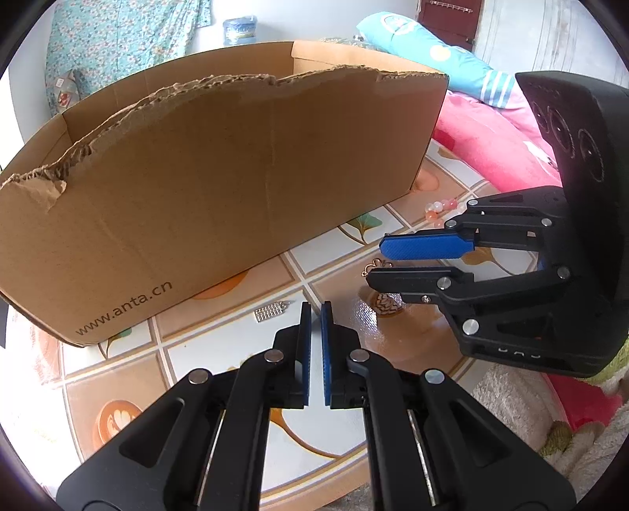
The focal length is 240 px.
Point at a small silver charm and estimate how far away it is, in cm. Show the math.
Location: (269, 311)
Opposite edges: (254, 316), (288, 304)
Size in the image = √((288 − 254)² + (316 − 304)²) = 36 px
Real size ≈ 2.0 cm
Depth = focal length × real size ÷ size in the image = 240 × 2.0 ÷ 36 = 13.3 cm
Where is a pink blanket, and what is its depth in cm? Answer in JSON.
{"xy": [514, 158], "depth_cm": 22.9}
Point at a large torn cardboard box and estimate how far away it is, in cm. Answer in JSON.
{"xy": [153, 194], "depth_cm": 7.3}
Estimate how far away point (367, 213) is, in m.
0.18
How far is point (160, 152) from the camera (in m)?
0.06
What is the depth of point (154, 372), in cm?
9.9
